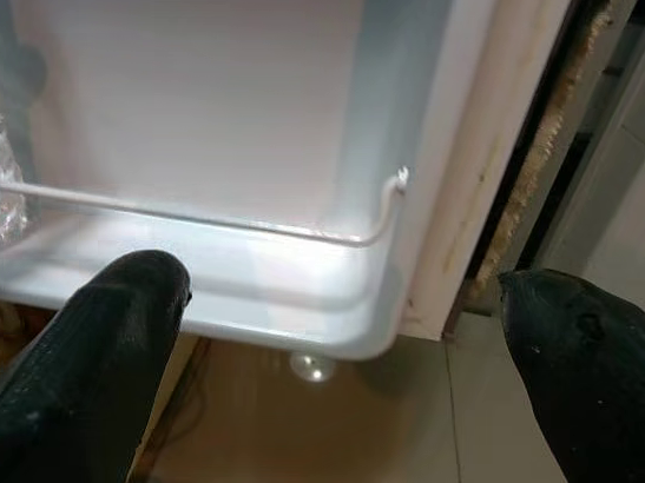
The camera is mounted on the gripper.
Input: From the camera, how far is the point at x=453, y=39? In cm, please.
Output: In this image, the depth of the point at x=453, y=39 is roughly 14.7 centimeters.
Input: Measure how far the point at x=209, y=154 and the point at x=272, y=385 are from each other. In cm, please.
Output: A string stretched from the point at x=209, y=154 to the point at x=272, y=385 would measure 77.7 centimeters.
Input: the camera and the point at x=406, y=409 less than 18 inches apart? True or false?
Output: false
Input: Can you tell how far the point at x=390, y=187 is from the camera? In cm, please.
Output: Relative to the camera, the point at x=390, y=187 sits at a depth of 17.3 centimeters.
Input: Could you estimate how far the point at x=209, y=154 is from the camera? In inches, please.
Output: The z-distance from the camera to the point at x=209, y=154 is 9.5 inches.
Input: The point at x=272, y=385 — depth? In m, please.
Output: The distance between the lens and the point at x=272, y=385 is 0.944 meters.
